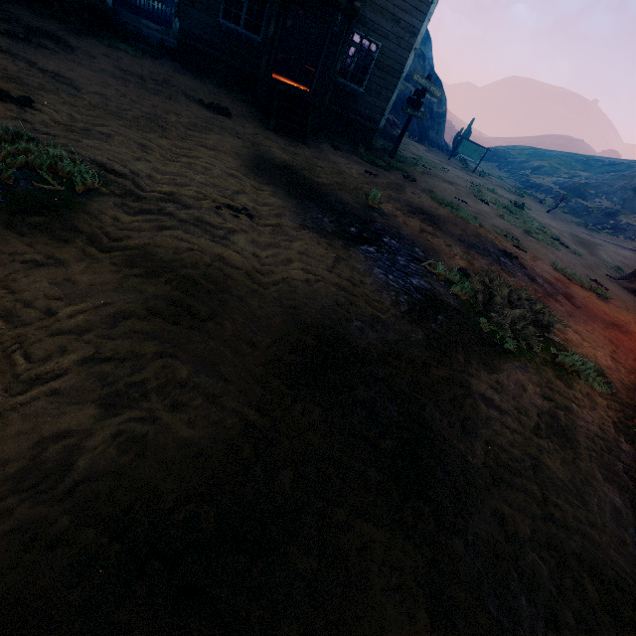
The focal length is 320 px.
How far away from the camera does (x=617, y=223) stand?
100ft

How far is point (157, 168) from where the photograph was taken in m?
4.50

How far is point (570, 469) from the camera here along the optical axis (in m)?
3.01

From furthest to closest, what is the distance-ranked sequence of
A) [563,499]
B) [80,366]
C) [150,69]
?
1. [150,69]
2. [563,499]
3. [80,366]

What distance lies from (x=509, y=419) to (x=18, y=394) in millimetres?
3890

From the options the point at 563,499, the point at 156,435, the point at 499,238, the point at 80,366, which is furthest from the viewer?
the point at 499,238

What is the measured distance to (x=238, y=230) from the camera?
13.0ft

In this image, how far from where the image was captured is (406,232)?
6805 mm

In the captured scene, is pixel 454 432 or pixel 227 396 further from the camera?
pixel 454 432

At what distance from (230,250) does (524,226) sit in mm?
16453

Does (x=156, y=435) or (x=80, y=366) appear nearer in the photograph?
(x=156, y=435)

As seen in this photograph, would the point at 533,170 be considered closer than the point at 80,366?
No

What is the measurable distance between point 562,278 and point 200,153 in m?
10.2

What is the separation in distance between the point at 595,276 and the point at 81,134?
50.9 ft

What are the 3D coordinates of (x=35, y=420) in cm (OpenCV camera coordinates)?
(-150, 55, 169)

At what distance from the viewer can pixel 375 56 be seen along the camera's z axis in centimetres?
1165

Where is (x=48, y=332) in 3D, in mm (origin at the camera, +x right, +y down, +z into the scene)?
(-1755, 94, 2068)

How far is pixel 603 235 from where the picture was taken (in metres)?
28.5

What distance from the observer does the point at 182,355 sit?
7.59 feet

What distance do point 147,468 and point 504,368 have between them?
3877mm

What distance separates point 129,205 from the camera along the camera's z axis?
3449mm

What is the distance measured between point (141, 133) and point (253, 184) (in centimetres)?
202

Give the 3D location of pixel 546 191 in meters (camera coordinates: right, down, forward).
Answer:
(27.68, -15.38, 38.59)
